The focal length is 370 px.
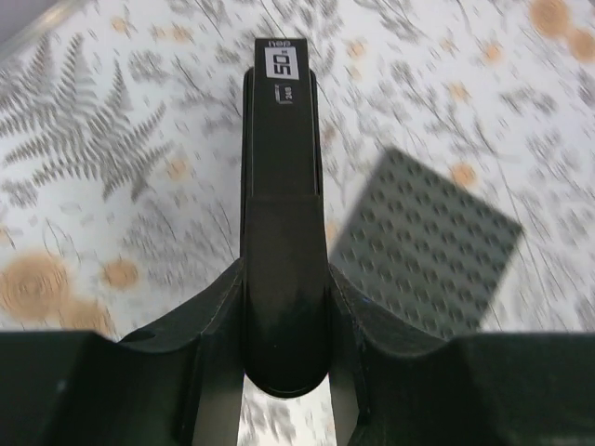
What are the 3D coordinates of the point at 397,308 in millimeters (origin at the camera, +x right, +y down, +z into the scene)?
(78, 60, 265)

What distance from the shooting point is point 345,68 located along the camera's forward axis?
27.6 centimetres

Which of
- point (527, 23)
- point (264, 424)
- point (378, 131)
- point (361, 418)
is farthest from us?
point (527, 23)

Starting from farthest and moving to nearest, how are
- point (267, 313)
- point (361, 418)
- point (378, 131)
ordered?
point (378, 131), point (267, 313), point (361, 418)

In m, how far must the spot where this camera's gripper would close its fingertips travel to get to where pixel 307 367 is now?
0.046

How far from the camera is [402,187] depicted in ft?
0.883

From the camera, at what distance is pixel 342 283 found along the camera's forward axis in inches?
4.55

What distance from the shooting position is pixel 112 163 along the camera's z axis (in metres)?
0.248

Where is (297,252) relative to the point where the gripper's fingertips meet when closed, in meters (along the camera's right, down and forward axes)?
(0.004, -0.009, -0.024)

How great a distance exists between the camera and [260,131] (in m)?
0.146

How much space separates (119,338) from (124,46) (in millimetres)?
201

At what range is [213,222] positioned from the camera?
25.6 centimetres

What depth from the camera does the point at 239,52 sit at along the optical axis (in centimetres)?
26.4

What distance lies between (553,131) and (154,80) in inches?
12.61

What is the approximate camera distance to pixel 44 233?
0.785 ft

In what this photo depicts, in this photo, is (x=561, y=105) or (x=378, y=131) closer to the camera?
(x=378, y=131)

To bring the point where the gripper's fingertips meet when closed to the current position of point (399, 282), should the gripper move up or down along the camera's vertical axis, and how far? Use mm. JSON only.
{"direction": "down", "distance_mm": 22}

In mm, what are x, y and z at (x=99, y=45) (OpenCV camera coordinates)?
(-132, -126, 250)

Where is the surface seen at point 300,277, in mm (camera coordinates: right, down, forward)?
(4, 17, 122)

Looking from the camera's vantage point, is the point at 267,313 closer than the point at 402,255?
Yes

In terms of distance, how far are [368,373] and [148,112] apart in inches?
9.48

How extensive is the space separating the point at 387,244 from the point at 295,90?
15.0cm

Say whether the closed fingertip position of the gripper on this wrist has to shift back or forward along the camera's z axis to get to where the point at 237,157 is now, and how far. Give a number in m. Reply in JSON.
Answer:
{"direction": "forward", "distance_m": 0.112}

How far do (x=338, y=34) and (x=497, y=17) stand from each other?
13.9 centimetres

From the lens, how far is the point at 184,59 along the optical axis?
0.846 feet

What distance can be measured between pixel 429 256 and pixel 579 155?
0.168 metres
